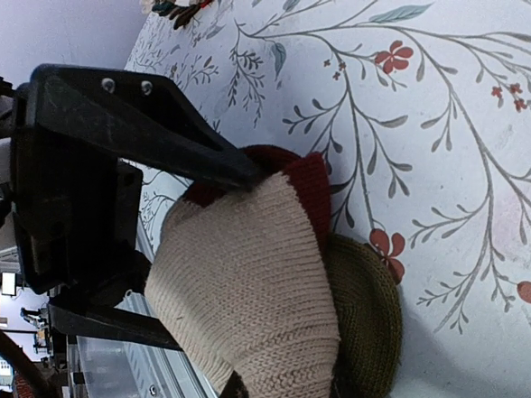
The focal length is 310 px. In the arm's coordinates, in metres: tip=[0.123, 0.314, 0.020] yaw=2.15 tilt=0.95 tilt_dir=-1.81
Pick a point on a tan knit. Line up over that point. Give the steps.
Tan knit: pixel (237, 288)
Spot straight below the gripper: (324, 360)
Error right in the picture ≈ 0.003 m
Error up in the picture ≈ 0.029 m
Picture right, in the arm's axes = (cos(yaw), sin(yaw)) = (cos(2.15), sin(2.15)) = (-0.547, 0.837)
Picture up, in the arm's axes = (-sin(yaw), cos(yaw)) = (-0.837, -0.547)
Move = error right × picture right + error up × picture up = 0.003 × (-0.547, 0.837) + 0.029 × (-0.837, -0.547) = (-0.026, -0.013) m
Target = tip + move = (0.123, 0.314) + (-0.026, -0.013) = (0.097, 0.301) m
Length of the move = √((-0.026)² + (-0.013)²) = 0.029 m
Lined up already (within 0.02 m)? 0.029 ≥ 0.02, so no
